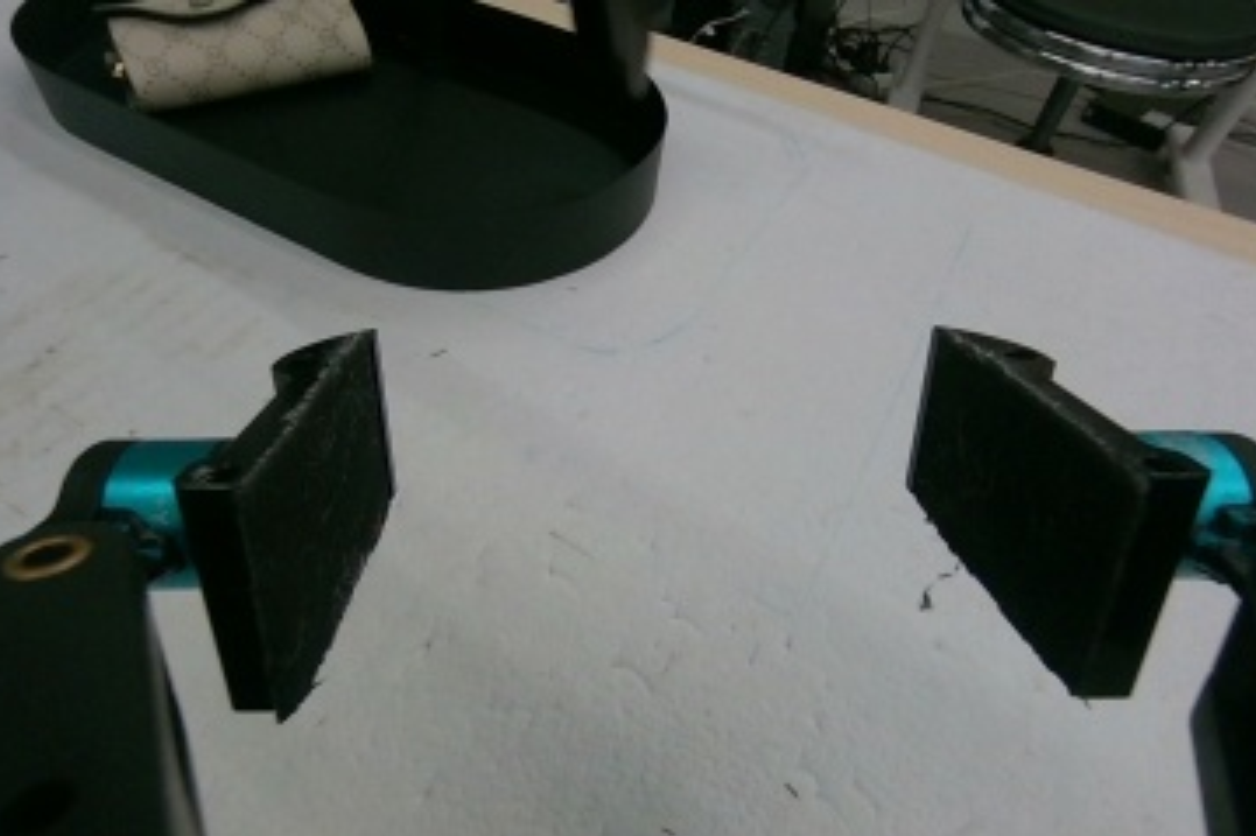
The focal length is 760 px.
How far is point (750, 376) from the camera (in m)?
0.247
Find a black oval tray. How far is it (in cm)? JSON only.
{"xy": [453, 166], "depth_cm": 31.7}
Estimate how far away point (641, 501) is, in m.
0.212
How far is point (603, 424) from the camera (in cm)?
22.9
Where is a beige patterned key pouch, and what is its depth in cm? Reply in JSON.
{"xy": [201, 50], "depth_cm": 32.1}
